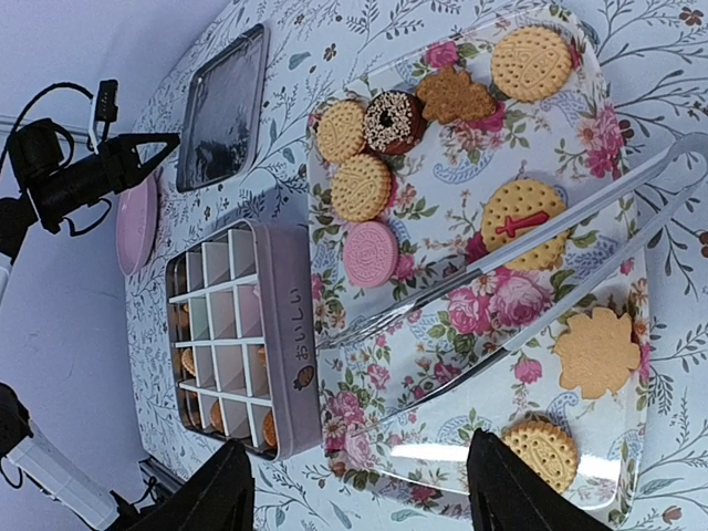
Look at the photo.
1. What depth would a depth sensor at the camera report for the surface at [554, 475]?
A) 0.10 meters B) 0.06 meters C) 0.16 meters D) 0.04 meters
C
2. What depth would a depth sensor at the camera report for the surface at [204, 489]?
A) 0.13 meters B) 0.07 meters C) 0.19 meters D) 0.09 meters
B
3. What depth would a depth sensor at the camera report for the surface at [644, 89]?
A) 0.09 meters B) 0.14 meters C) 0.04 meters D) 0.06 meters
B
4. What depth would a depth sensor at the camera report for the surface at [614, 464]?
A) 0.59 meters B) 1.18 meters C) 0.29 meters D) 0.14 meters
D
